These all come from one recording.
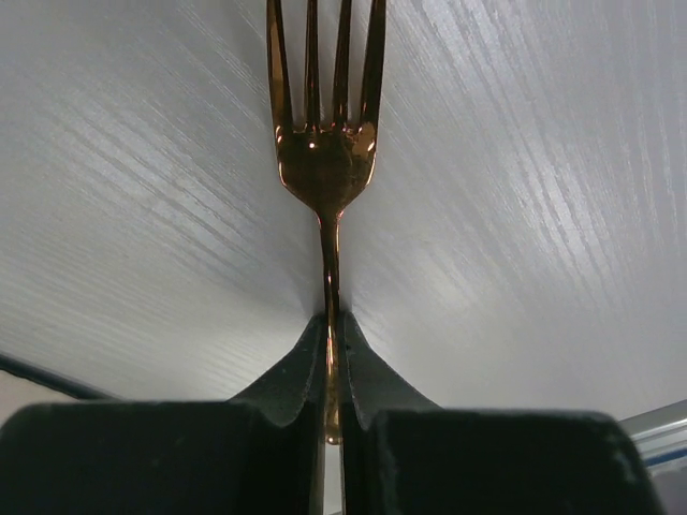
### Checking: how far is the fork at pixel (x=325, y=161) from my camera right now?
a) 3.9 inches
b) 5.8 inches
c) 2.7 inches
a

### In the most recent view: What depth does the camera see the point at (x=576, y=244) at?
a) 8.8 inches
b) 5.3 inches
b

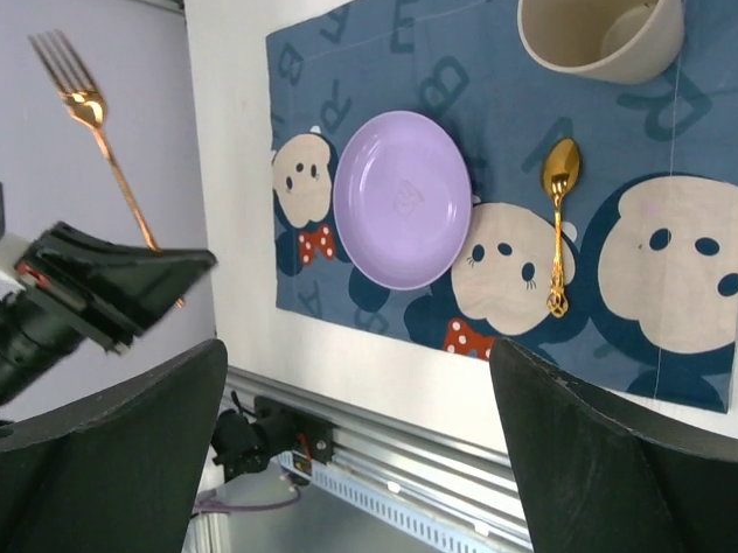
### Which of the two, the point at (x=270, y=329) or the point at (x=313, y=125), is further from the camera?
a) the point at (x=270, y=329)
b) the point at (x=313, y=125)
a

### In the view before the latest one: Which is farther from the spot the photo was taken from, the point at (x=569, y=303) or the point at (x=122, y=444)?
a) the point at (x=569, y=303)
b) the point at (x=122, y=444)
a

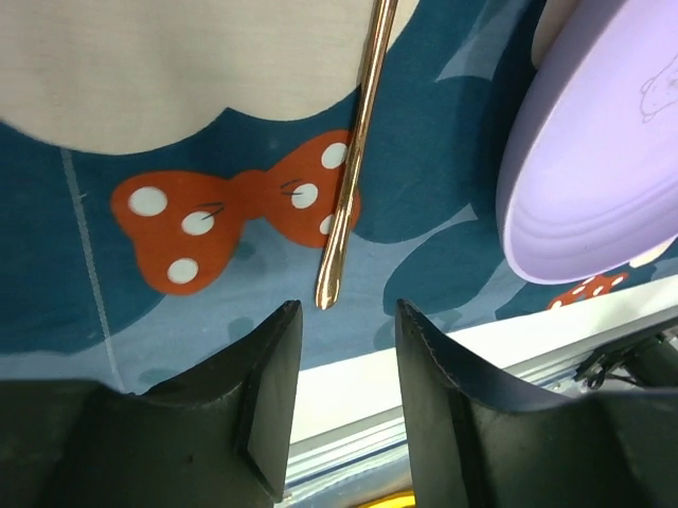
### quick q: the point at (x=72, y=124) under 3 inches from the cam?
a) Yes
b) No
b

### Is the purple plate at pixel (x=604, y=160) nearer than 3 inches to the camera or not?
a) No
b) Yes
a

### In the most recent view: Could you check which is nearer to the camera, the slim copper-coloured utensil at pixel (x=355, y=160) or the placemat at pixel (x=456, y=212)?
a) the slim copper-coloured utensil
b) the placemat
a

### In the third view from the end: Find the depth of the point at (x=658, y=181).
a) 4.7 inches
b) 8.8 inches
a

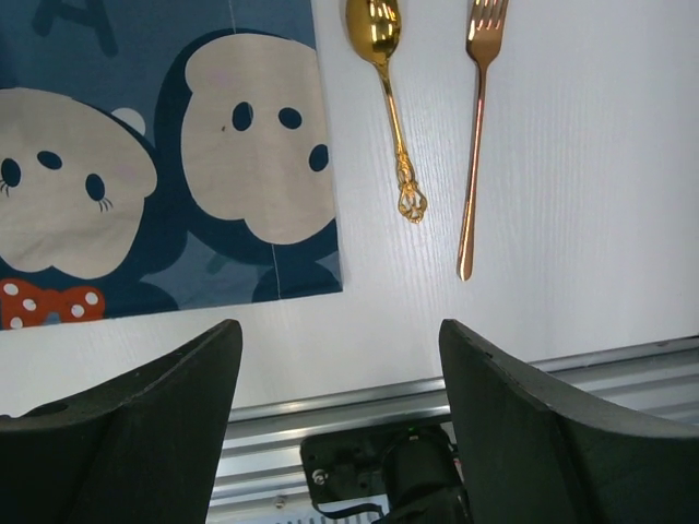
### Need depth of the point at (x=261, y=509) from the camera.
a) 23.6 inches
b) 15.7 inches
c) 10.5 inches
b

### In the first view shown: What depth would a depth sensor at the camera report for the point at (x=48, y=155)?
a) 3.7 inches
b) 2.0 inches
a

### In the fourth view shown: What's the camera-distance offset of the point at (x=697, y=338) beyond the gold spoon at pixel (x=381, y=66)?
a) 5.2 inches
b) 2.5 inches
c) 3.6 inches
c

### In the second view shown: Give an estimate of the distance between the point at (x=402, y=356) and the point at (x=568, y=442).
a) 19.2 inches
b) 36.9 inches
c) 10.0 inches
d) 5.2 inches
a

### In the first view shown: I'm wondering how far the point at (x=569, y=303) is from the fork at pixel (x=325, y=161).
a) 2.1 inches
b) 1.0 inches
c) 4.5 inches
c

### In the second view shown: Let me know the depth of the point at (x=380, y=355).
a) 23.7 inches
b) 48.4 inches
a

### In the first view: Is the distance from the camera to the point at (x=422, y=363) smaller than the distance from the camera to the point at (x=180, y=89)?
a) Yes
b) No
b

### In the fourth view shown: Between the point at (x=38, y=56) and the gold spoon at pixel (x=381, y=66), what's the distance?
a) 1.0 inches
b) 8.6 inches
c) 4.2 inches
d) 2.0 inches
b

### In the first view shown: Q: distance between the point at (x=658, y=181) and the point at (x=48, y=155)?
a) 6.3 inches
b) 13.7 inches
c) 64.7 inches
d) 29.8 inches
a

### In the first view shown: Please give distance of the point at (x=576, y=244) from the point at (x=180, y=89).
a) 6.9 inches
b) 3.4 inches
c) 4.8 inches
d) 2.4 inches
c

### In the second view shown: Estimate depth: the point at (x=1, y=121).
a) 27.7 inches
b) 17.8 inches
a

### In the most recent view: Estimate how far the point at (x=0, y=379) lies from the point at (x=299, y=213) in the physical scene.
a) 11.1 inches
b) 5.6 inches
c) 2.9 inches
a

